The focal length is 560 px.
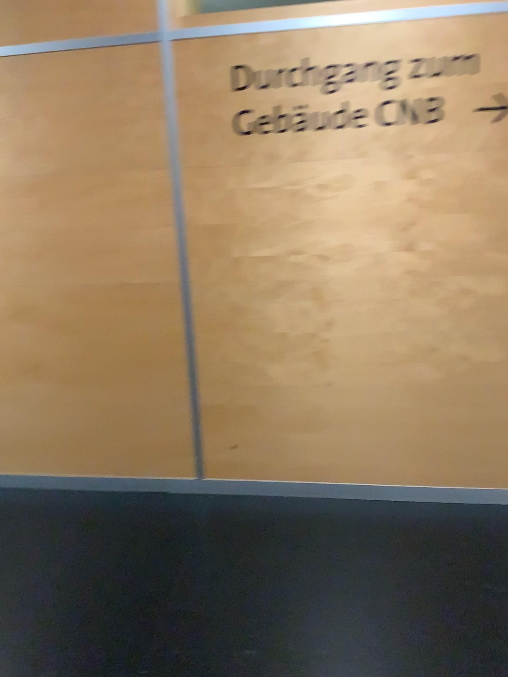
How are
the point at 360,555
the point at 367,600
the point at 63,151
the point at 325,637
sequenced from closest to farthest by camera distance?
the point at 325,637, the point at 367,600, the point at 360,555, the point at 63,151

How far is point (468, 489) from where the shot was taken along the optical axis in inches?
104

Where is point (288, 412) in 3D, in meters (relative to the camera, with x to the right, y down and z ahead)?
(0.17, 0.39, 2.65)

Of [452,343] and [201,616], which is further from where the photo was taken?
[452,343]

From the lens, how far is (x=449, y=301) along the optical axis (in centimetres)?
242

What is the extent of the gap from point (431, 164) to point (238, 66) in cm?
88

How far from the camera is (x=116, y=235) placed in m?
2.53

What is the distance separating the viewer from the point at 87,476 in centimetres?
288

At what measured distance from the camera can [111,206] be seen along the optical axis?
2.50 metres

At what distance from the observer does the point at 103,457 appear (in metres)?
2.84

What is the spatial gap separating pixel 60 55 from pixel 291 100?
0.99 metres

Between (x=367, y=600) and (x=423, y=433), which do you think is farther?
(x=423, y=433)

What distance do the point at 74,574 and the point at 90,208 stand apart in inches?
60.8

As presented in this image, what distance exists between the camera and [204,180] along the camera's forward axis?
95.3 inches

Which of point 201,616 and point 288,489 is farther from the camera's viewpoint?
point 288,489

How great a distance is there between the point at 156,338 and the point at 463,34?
1791 millimetres

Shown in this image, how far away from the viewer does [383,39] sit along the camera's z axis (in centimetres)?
219

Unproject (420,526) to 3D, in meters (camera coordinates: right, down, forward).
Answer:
(0.74, 0.86, 2.45)

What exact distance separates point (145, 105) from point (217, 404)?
1.37m

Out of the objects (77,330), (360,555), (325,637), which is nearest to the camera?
(325,637)

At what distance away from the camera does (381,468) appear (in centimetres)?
266

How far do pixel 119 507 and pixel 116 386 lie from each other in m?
0.58

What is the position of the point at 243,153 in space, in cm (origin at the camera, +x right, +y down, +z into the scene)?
(-4, -75, 237)
